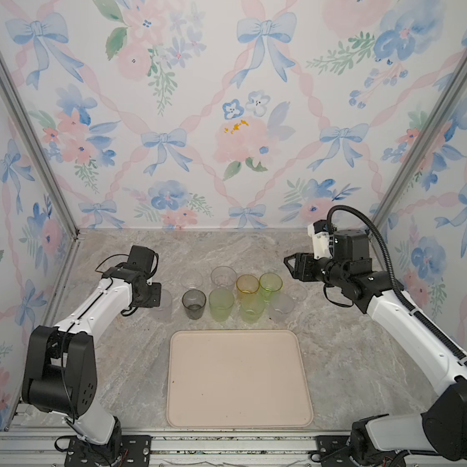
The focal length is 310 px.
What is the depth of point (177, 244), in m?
1.204
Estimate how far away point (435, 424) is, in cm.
45.5
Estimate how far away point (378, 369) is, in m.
0.897
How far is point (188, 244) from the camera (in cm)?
120.4
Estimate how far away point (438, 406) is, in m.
0.444
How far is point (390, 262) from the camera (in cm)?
54.9
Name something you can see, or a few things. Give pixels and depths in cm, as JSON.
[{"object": "beige plastic tray", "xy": [218, 378], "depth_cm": 86.9}, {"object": "grey smoked plastic cup", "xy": [194, 302], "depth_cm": 104.2}, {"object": "black corrugated cable conduit", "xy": [438, 331], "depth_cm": 48.0}]
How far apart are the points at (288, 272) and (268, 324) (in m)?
0.234
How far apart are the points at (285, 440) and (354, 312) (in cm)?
46.6
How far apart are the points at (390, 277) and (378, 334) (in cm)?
50.5
